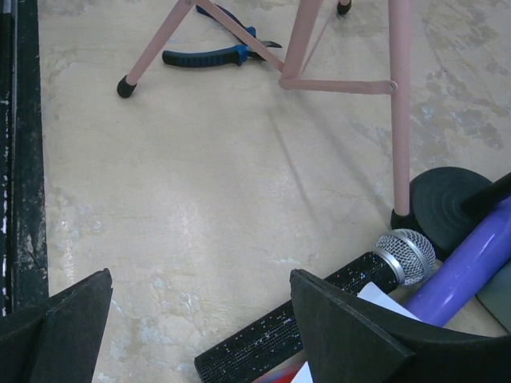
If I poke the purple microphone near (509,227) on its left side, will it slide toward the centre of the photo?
no
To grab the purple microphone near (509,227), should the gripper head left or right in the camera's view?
right
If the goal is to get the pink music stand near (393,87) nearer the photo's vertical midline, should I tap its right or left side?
right
